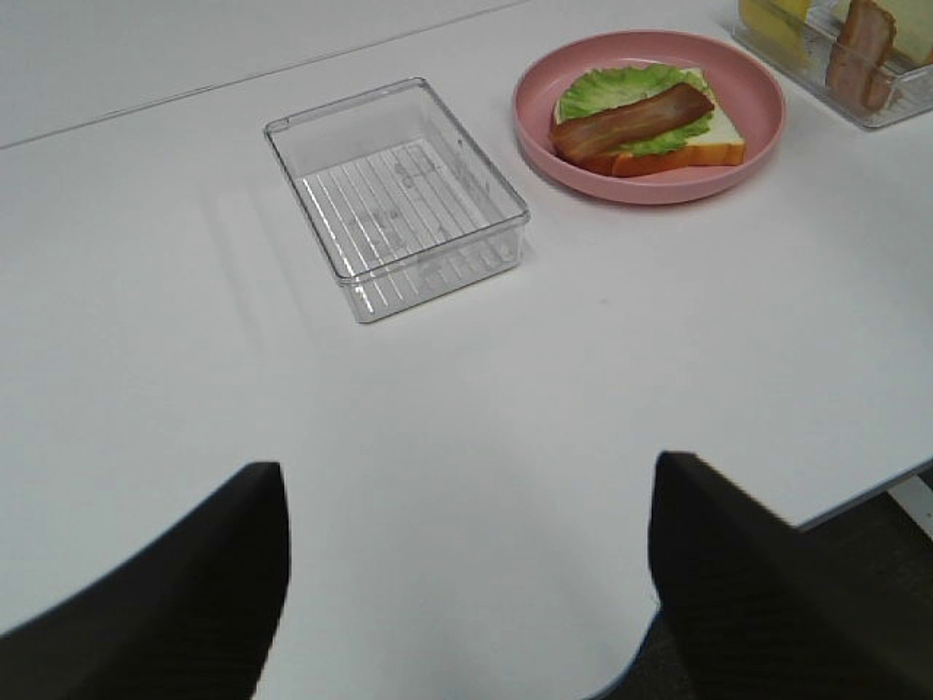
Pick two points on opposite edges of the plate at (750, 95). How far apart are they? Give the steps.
Actual size ≈ 20.5 cm
Edges: (513, 117), (785, 117)
Size in pixels = 785 - 513 = 272 px
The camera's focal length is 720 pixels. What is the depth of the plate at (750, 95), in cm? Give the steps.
Distance = focal length * actual size / size in pixels = 720 * 20.5 / 272 = 54.3 cm
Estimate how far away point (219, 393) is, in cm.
44.6
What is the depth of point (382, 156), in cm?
59.4
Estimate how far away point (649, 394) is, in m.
0.426
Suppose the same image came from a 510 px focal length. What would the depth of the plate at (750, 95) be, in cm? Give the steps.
Distance = focal length * actual size / size in pixels = 510 * 20.5 / 272 = 38.4 cm
